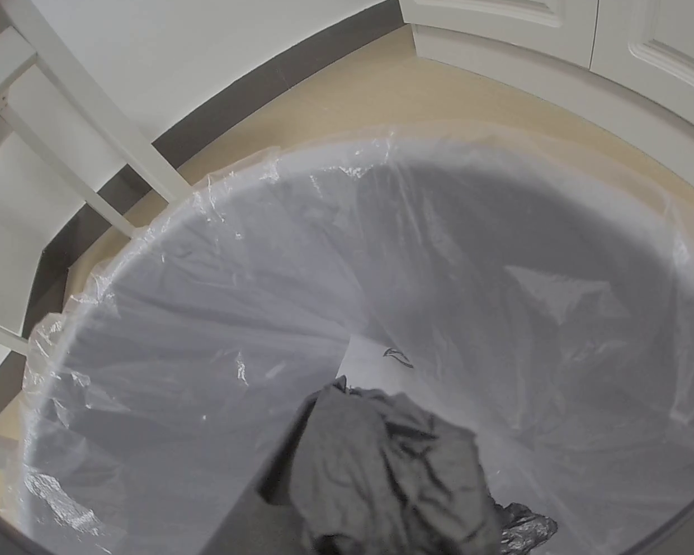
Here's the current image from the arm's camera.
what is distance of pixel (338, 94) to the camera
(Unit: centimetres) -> 55.9 centimetres.
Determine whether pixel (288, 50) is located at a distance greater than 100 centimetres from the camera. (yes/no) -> No
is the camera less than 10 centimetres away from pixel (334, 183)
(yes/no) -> Yes
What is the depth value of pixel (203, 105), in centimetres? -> Estimated at 56.5 centimetres.
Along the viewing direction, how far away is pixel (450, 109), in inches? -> The camera is 16.9 inches from pixel (450, 109).
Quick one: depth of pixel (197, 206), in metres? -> Around 0.092 metres.
